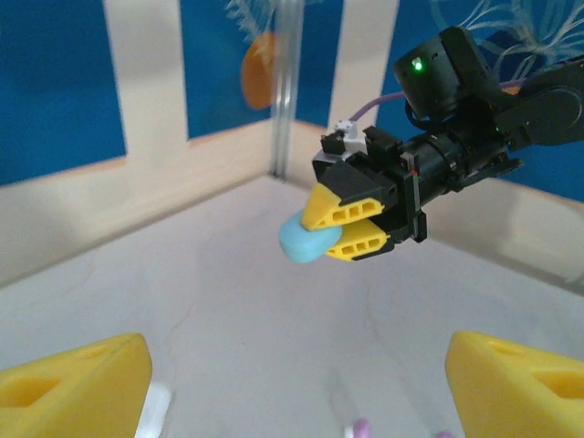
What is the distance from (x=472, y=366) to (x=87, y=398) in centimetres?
8.1

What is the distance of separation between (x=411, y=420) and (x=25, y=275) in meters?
0.562

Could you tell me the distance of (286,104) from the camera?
0.851 meters

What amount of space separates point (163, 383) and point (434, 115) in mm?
385

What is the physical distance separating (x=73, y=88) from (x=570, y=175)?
771 mm

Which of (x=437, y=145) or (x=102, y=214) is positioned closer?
(x=437, y=145)

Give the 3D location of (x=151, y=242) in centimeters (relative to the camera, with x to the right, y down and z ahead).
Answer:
(-23.8, 4.0, 60.6)

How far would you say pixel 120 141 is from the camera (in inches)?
22.77

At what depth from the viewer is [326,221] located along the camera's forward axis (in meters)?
0.285

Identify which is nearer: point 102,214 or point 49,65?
point 49,65

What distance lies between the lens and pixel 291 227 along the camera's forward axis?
30.2 centimetres

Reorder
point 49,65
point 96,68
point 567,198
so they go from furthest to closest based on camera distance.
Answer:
point 567,198
point 96,68
point 49,65

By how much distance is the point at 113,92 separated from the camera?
1.774ft

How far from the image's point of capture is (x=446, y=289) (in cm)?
55.7

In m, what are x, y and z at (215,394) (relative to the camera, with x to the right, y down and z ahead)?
(-0.081, 0.186, 0.377)

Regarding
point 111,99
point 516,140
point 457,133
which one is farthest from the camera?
point 111,99

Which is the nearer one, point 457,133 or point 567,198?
point 457,133

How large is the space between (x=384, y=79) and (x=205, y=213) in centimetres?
44.0

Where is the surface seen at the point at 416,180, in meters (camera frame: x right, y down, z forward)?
(0.097, -0.030, 0.280)

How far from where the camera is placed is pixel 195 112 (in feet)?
2.222

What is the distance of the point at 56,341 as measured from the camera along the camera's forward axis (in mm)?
417

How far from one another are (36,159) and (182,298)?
0.277m

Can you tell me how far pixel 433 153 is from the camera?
30.3cm
